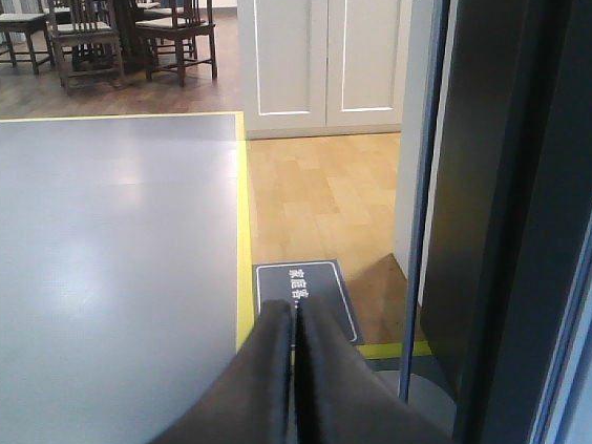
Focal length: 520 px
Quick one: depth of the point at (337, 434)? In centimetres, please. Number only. 6.7
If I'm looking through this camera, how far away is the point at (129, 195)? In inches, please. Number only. 94.0
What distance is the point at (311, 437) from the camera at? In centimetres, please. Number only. 8.5
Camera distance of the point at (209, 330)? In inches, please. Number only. 61.0
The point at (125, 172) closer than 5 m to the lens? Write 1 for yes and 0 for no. 1
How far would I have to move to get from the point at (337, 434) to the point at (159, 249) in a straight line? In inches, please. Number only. 77.5
